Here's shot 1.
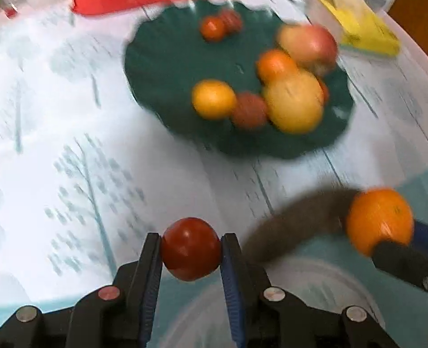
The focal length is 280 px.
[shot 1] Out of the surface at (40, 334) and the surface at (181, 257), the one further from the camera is the surface at (181, 257).
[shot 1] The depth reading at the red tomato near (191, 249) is 10.9 cm.
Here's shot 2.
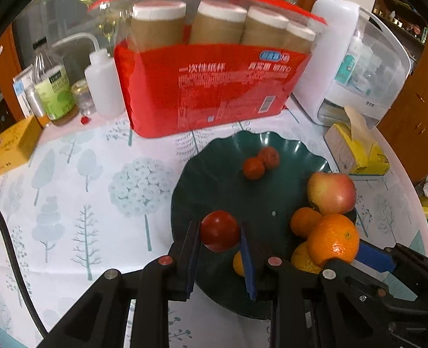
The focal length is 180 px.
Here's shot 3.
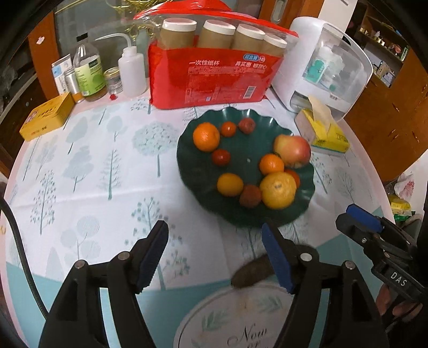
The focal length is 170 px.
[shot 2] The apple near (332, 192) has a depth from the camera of 17.2 cm.
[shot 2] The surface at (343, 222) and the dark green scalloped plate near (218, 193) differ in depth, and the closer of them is the surface at (343, 222).
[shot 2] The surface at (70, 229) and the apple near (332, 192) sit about 32.1 cm from each other.
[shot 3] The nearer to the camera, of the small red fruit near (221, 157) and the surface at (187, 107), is the small red fruit near (221, 157).
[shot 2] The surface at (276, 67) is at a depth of 21.0 cm.
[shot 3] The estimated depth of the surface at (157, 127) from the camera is 29.3 cm.
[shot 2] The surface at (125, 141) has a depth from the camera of 25.8 cm.
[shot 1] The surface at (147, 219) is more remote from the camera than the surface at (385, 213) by 6.3 cm.
